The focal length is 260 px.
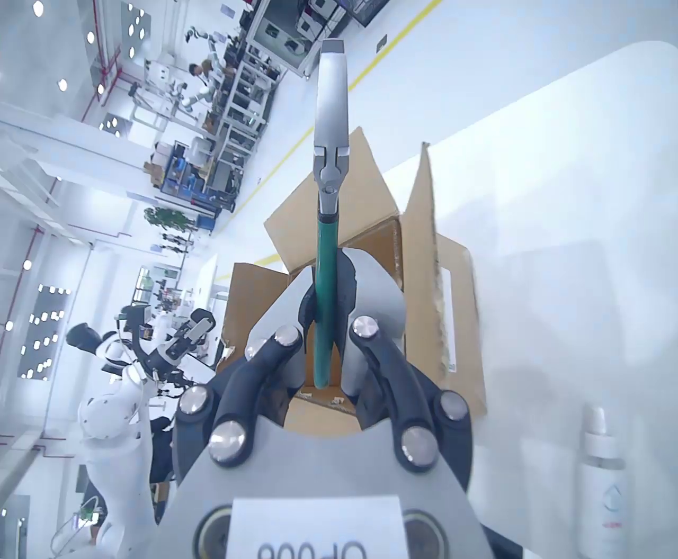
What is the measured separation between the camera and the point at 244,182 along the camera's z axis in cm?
488.8

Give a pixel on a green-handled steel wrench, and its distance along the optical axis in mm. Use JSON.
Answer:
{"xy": [332, 132], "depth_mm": 88}

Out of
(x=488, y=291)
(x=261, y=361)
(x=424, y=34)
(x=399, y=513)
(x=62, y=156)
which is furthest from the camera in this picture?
(x=62, y=156)

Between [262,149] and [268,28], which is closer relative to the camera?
[268,28]

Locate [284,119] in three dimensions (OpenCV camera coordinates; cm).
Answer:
(-72.8, -227.2, 379.6)

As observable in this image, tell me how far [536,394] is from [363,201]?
1.035ft

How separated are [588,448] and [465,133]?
0.474 metres

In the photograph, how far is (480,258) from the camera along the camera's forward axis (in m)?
0.375

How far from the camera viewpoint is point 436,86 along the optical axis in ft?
5.030

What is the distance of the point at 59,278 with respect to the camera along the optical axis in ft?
17.098

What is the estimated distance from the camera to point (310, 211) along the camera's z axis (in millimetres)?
422

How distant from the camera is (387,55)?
2045mm

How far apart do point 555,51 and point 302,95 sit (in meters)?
3.057

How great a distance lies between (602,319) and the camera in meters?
0.249

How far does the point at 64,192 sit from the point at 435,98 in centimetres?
714.5

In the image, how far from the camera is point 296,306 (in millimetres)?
103

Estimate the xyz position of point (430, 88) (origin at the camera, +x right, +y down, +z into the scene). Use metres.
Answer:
(0.637, -1.165, 1.571)

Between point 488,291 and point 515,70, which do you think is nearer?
point 488,291
